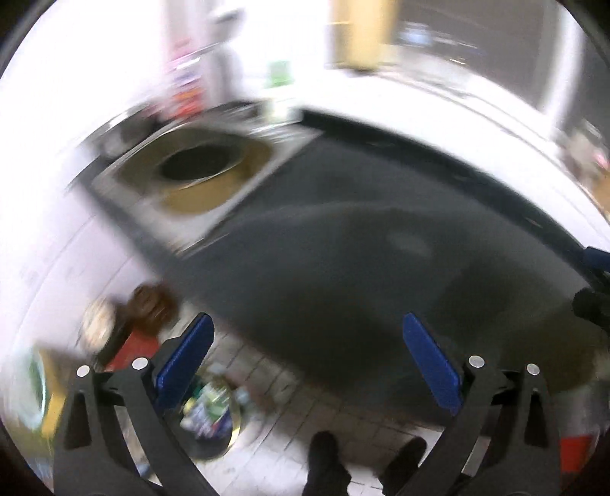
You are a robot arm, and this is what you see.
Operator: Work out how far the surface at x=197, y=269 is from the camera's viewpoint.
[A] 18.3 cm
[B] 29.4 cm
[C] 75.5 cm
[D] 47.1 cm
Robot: [B] 29.4 cm
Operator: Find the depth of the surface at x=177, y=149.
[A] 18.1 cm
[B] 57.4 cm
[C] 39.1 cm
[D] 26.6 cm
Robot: [B] 57.4 cm
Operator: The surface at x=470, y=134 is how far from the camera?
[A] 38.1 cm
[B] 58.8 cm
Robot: [A] 38.1 cm
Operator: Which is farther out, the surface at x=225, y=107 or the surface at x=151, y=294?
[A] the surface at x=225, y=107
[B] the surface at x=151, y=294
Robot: [B] the surface at x=151, y=294
